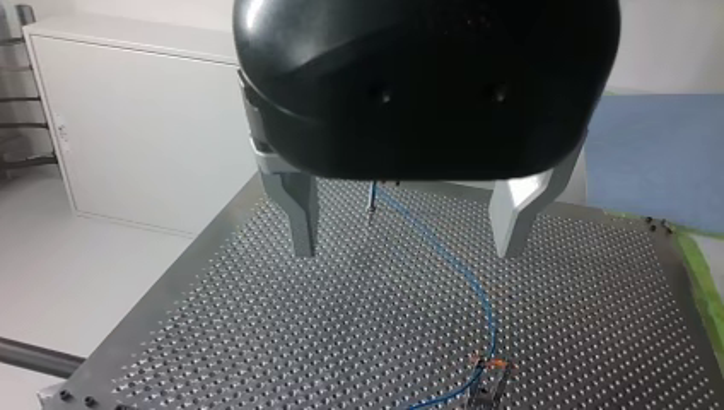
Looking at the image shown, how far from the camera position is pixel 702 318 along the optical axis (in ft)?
2.578

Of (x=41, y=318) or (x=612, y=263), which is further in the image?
(x=41, y=318)

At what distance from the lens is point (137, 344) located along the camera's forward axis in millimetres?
653

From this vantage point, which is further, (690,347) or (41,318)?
(41,318)

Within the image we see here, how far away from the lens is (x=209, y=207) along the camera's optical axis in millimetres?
1888

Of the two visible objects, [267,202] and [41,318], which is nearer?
[267,202]

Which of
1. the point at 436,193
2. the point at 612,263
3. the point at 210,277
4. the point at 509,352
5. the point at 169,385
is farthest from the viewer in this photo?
the point at 436,193

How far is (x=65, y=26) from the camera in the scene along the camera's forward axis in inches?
66.95

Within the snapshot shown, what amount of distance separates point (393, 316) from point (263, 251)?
243 millimetres

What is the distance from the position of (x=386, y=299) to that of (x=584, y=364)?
0.915 ft

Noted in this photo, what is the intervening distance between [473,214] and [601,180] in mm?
374

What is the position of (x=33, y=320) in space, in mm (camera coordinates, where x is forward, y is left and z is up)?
(1583, 1018, -302)

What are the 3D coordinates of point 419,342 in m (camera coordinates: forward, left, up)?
(0.697, -0.069, -0.163)

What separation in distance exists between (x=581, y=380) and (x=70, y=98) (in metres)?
1.798

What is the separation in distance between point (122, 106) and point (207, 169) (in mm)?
339

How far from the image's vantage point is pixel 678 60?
1.400 metres

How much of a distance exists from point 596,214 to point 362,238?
48.1 cm

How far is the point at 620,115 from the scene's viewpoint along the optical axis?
1.330m

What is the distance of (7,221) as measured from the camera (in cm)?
198.1

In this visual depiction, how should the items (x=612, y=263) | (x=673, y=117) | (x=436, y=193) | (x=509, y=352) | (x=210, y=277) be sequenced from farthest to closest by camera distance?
(x=673, y=117), (x=436, y=193), (x=612, y=263), (x=210, y=277), (x=509, y=352)

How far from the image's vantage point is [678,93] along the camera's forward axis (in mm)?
1443

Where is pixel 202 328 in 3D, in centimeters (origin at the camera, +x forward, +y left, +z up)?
(68.3, 21.7, -14.1)

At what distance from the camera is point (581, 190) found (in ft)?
4.067
